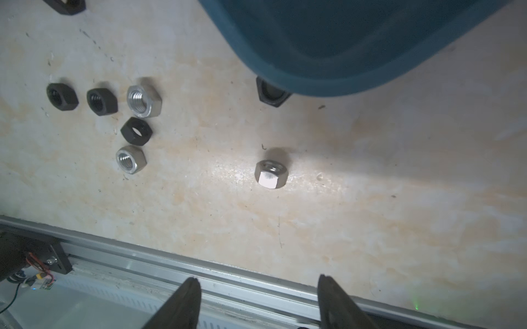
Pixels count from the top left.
Operator: In the camera's image, would moving the larger black nut @ 101,98 straight to the left head it toward the silver nut @ 271,173?
Robot: no
Operator: From the camera's perspective, is 'to the right of the silver nut @ 271,173' a wrong description of where the larger black nut @ 101,98 is?
Robot: yes
